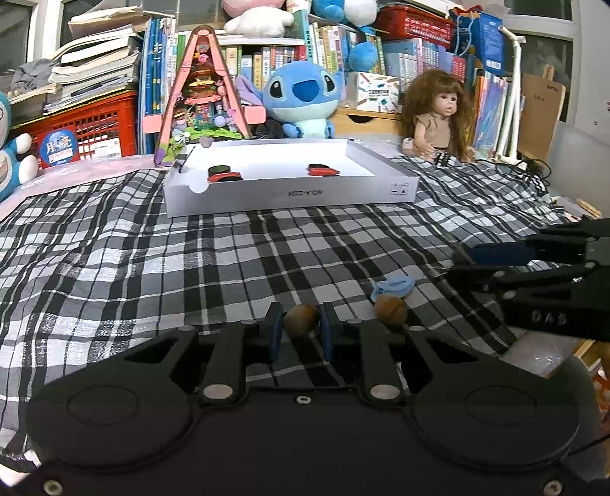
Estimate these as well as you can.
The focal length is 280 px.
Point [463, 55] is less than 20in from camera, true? no
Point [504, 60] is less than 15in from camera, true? no
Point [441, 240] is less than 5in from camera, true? no
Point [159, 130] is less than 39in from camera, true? yes
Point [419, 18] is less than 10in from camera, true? no
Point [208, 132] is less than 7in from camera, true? no
